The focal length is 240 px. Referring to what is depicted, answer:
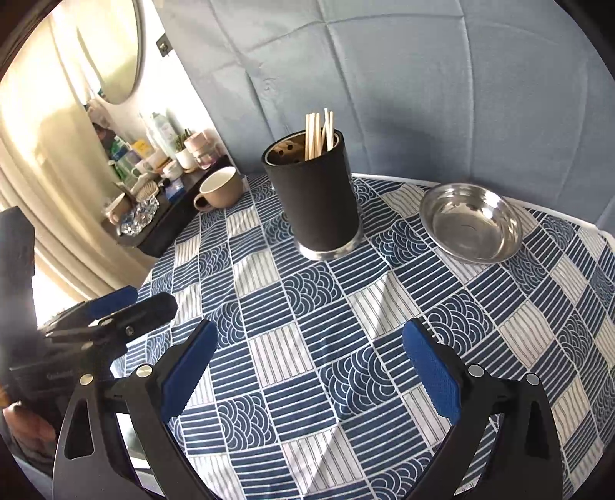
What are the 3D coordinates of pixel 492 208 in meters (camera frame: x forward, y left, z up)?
(0.286, -0.296, 0.075)

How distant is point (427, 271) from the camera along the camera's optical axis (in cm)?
29.5

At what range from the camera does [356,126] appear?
370 mm

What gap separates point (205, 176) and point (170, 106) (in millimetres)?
278

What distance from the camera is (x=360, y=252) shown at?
349 millimetres

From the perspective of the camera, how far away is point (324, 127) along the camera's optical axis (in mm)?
284

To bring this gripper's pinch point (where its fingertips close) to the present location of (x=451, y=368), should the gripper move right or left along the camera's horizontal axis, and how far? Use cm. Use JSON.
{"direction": "right", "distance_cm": 5.3}

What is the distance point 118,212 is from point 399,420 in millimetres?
849

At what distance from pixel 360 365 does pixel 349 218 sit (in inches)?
7.66

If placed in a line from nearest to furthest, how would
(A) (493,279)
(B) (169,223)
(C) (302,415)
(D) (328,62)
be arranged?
(C) (302,415) < (A) (493,279) < (D) (328,62) < (B) (169,223)

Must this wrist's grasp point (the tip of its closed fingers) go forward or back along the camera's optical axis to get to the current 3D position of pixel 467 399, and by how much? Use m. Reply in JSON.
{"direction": "back", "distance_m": 0.074}

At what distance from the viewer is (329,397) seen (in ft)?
0.764

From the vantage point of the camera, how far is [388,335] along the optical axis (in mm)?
259

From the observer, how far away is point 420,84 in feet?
0.825

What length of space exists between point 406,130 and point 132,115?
0.931 meters

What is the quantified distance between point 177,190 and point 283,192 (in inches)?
15.97

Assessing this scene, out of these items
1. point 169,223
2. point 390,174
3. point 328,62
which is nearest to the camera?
point 328,62

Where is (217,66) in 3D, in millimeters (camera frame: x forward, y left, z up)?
(358, 191, 403)

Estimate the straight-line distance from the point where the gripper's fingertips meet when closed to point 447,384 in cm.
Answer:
8.2

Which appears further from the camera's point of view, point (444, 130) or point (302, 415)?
point (444, 130)

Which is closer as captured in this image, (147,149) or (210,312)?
(210,312)

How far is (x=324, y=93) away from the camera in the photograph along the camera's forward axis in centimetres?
33.9

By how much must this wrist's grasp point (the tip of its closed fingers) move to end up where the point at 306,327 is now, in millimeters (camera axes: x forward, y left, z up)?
(168, 2, -57)

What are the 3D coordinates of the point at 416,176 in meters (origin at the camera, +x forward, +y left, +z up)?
(0.396, -0.205, 0.149)

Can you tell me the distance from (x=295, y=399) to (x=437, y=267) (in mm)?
251

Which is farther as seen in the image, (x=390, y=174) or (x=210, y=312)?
(x=390, y=174)

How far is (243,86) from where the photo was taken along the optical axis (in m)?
0.388
